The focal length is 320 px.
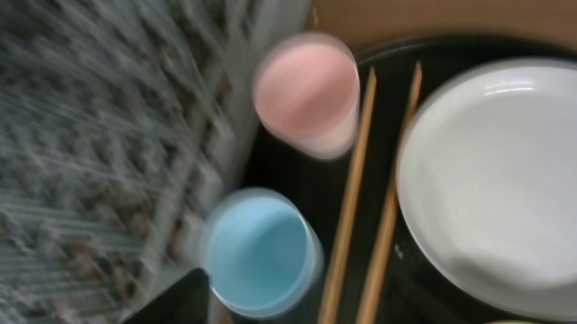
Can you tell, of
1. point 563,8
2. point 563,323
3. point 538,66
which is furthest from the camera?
point 563,8

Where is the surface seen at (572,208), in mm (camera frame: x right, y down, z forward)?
(211, 34, 233)

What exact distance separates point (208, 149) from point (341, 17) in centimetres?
21.2

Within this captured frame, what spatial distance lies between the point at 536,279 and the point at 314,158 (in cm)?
19.6

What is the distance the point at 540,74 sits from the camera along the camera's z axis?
251mm

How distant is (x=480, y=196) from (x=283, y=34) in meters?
0.231

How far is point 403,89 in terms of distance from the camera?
299 mm

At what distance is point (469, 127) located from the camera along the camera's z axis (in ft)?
0.887

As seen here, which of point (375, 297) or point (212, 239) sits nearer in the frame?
point (212, 239)

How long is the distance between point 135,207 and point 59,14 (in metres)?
0.297

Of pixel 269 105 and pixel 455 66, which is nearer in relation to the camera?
pixel 269 105

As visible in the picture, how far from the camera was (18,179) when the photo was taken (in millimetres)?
397

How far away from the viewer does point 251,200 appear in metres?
0.223

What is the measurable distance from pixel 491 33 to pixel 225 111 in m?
0.252

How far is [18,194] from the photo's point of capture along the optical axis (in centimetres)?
39.0

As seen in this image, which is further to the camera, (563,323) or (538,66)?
(538,66)

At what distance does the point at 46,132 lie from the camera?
40.4 centimetres

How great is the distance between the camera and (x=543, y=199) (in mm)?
240

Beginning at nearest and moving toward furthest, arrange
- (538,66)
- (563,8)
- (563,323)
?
(563,323), (538,66), (563,8)

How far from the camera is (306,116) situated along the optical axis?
0.780ft

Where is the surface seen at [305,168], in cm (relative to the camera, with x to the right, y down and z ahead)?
(1.7, 0.6, 30.7)

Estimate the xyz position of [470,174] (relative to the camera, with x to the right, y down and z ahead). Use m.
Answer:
(0.149, 0.010, 0.261)

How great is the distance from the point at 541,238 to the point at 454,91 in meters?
0.130
